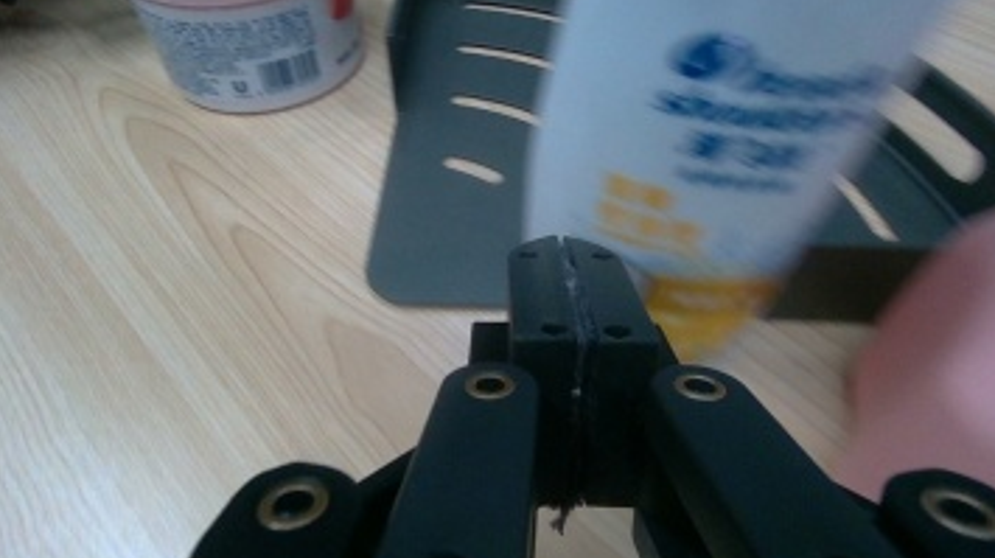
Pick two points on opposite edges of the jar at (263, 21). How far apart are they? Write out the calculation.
Real span: about 8.7 cm
Edges: (141, 21), (360, 21)
Span in pixels = 360 - 141 = 219 px
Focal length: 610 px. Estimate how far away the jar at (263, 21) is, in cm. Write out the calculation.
Depth = focal length * real span / span in pixels = 610 * 8.7 / 219 = 24.2 cm
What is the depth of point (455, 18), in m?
0.313
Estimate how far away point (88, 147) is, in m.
0.253
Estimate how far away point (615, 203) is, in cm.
11.0
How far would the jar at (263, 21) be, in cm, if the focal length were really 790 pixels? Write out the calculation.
Depth = focal length * real span / span in pixels = 790 * 8.7 / 219 = 31.4 cm
